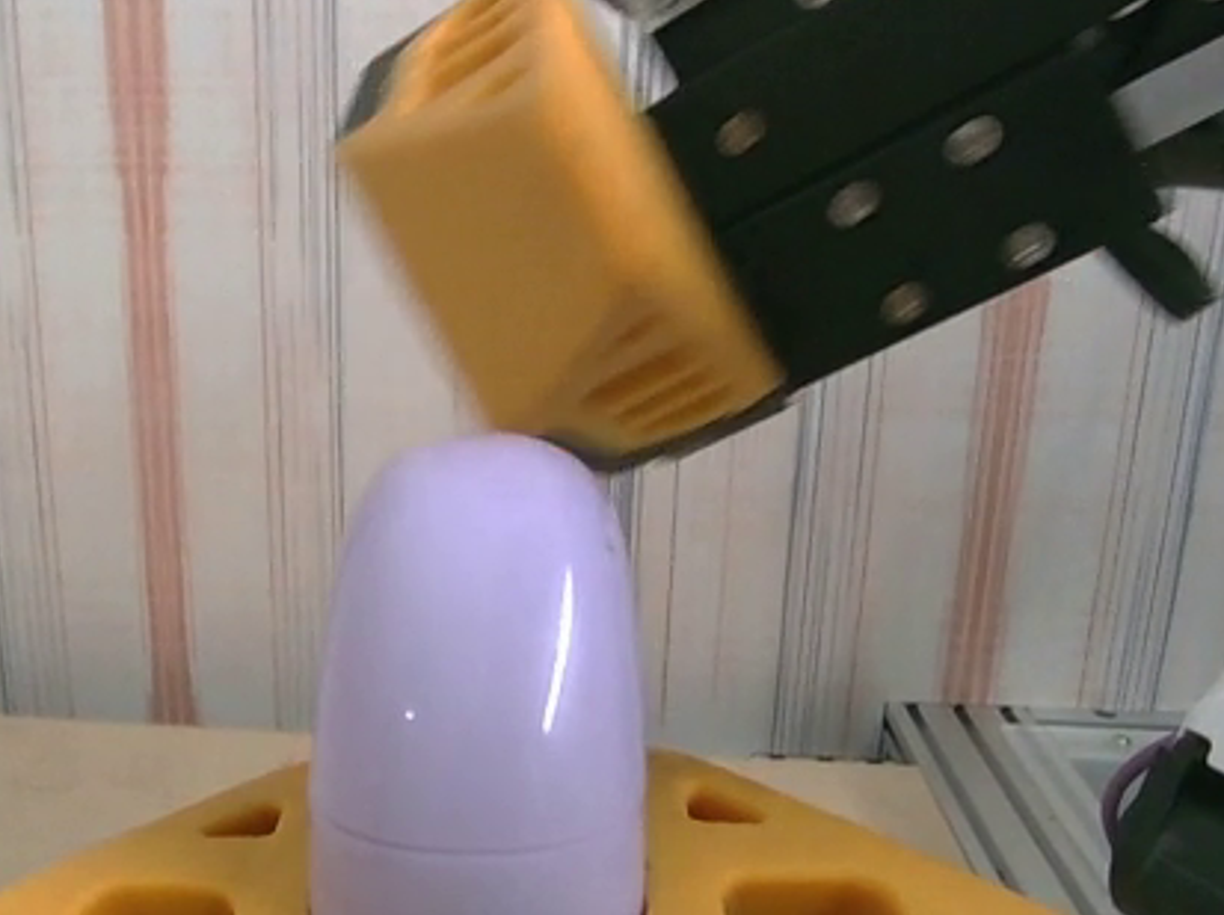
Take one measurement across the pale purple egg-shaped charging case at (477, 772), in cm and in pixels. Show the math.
Real span ~ 2.0 cm
Edge pixels: (312, 772), (644, 772)
Apparent span = 644 - 312 = 332 px
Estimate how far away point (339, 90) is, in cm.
69.0
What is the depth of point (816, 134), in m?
0.15
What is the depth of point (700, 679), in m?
0.76
